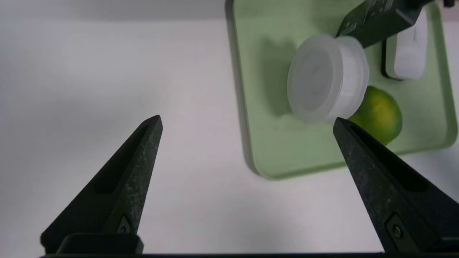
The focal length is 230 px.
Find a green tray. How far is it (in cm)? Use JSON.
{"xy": [294, 146], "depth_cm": 32.4}
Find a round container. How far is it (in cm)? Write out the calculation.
Position in the image: (329, 72)
Edges: (328, 35), (328, 121)
Span in the image = 121 - 35 = 86 px
Real span ≈ 9.4 cm
Distance from the camera = focal length * real span / span in the image = 230 * 9.4 / 86 = 25.1 cm
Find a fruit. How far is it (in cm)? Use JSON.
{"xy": [377, 116], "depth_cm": 29.7}
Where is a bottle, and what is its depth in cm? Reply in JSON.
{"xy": [380, 18], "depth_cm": 27.4}
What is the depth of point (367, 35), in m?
0.304
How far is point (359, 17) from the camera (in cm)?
31.4
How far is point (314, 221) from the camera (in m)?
0.326
